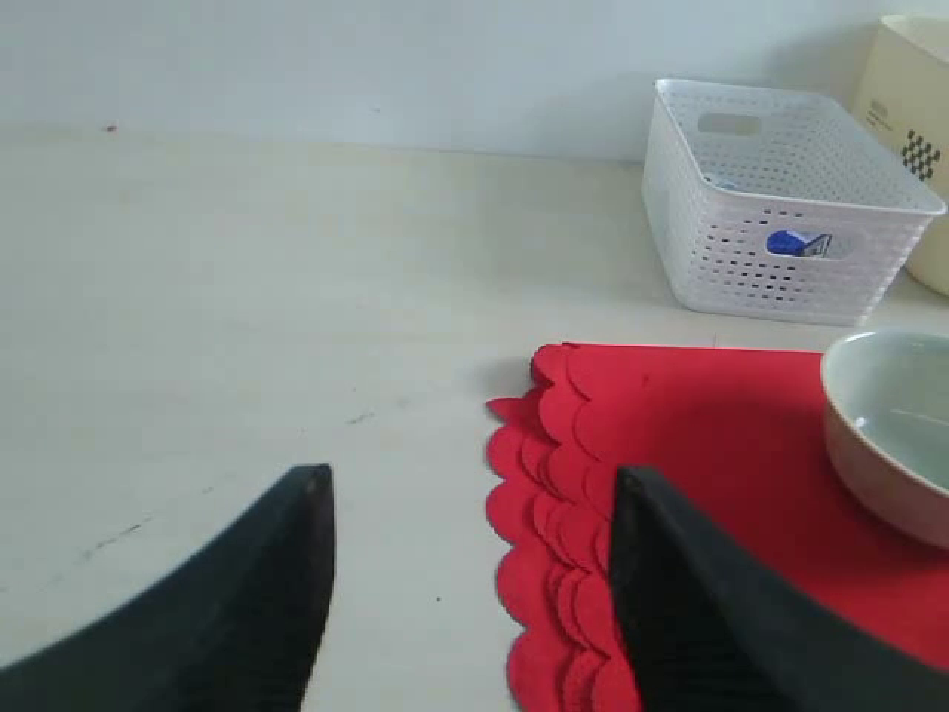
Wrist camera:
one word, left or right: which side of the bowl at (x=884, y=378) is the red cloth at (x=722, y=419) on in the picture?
left

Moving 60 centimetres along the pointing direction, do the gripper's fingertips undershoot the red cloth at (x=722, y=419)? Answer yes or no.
no

